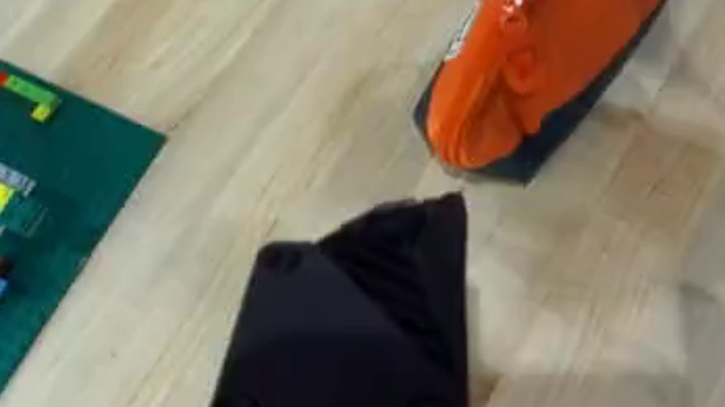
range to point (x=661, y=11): 417 millimetres.
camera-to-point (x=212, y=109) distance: 453 millimetres.
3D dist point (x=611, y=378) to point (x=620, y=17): 180 millimetres.
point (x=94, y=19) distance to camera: 488 millimetres.
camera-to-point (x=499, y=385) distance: 373 millimetres.
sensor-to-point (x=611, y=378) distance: 363 millimetres.
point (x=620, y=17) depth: 362 millimetres.
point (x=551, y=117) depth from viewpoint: 389 millimetres.
